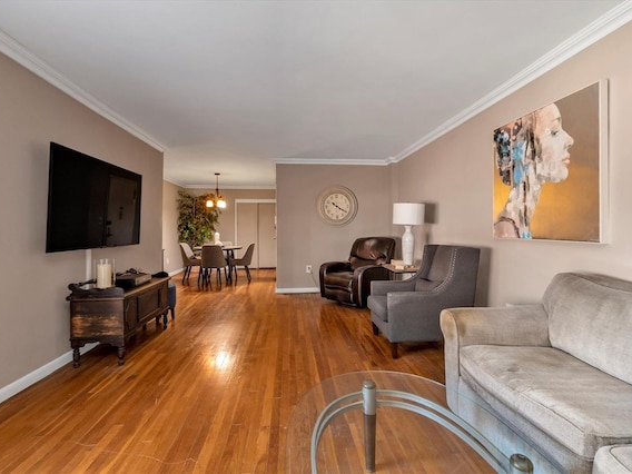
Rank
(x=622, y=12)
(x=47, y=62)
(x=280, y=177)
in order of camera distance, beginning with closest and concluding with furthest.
(x=622, y=12), (x=47, y=62), (x=280, y=177)

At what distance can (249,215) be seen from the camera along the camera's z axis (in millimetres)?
8906

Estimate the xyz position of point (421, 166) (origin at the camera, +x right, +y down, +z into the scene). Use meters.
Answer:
(1.45, -0.97, 4.62)

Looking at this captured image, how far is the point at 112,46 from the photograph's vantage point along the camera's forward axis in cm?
217

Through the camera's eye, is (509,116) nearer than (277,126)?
Yes

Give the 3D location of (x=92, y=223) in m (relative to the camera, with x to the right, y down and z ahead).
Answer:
(-1.88, -0.12, 2.87)

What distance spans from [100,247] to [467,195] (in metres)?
3.53

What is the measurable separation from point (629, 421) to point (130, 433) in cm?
225

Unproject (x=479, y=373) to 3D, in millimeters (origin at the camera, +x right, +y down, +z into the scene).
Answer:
(814, 680, 1669)

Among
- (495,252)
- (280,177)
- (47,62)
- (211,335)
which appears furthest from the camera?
(280,177)

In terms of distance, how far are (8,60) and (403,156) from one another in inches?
178

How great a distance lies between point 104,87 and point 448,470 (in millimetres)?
3439

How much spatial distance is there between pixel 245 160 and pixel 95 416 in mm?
4333

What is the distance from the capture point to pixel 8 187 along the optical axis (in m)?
2.23

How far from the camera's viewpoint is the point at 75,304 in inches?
108

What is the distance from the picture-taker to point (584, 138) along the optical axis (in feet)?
6.73

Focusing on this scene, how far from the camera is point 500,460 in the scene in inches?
46.3

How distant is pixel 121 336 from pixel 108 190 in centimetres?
129

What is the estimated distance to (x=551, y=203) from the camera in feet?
7.59

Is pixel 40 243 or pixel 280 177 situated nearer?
pixel 40 243

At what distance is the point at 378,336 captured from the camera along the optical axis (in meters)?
3.50

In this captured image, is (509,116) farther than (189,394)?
Yes

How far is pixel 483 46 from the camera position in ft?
7.11
